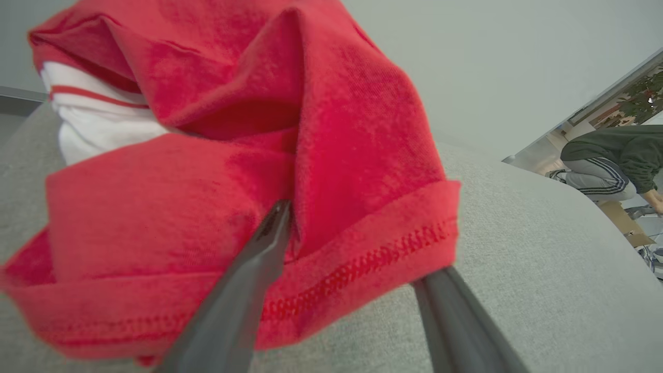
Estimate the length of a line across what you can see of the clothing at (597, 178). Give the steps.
Actual span ~ 25.9 cm
Endpoints: (597, 157), (597, 200)
Span in the image = 200 - 157 = 43 px
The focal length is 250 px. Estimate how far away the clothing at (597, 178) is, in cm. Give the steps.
Depth = focal length * actual span / span in the image = 250 * 25.9 / 43 = 150.6 cm
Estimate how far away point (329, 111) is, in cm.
8.6
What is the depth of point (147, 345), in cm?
7.0
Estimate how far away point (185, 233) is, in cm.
8.1
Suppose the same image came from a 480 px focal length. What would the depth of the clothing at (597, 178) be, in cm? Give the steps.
Depth = focal length * actual span / span in the image = 480 * 25.9 / 43 = 289.1 cm
